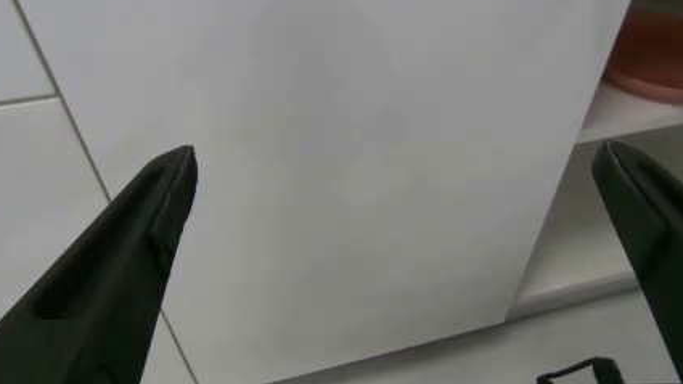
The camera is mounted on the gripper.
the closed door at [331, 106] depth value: 36.6 centimeters
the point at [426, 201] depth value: 46.5 centimeters
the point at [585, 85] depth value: 42.5 centimeters
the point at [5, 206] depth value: 35.8 centimeters
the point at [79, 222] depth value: 38.0 centimeters
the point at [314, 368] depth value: 61.7 centimeters
